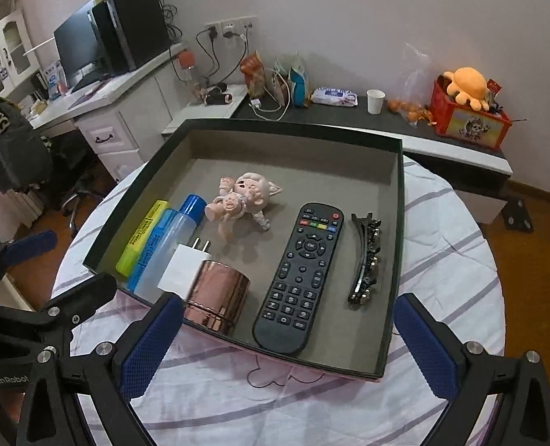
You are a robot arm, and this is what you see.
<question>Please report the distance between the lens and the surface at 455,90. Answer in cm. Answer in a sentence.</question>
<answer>In camera coordinates, the surface at 455,90 has a depth of 66.5 cm.</answer>
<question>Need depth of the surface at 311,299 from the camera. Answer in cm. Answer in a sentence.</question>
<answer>The z-distance from the camera to the surface at 311,299 is 19.5 cm.</answer>
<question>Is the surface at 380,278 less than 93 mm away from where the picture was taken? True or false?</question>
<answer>False</answer>
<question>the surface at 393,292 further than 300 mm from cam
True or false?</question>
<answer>False</answer>
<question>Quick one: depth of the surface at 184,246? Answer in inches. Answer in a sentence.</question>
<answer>The depth of the surface at 184,246 is 9.2 in.</answer>
